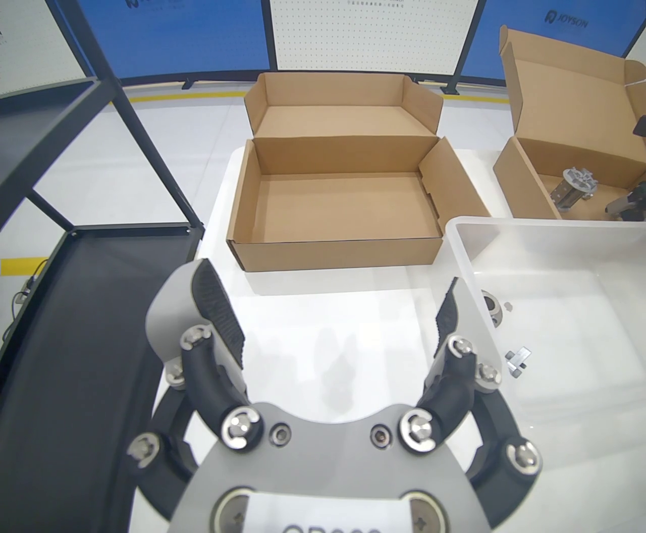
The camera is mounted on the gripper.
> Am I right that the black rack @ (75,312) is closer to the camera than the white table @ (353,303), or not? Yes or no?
no
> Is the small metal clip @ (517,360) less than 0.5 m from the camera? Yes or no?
yes
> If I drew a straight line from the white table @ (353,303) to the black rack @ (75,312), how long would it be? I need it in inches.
21.3 in
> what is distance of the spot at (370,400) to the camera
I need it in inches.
9.8 in
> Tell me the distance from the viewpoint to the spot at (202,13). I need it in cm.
129.6 cm
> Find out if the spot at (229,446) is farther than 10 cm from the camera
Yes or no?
no
